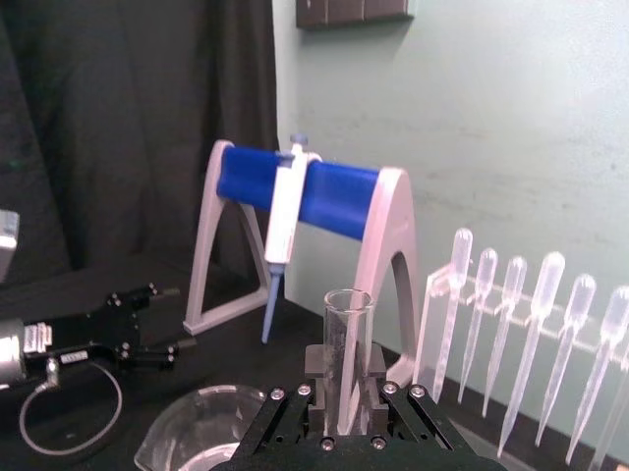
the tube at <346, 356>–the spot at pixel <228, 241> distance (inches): 35.0
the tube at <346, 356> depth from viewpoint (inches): 5.5
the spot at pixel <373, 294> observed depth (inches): 14.4
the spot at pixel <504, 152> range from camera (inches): 25.7
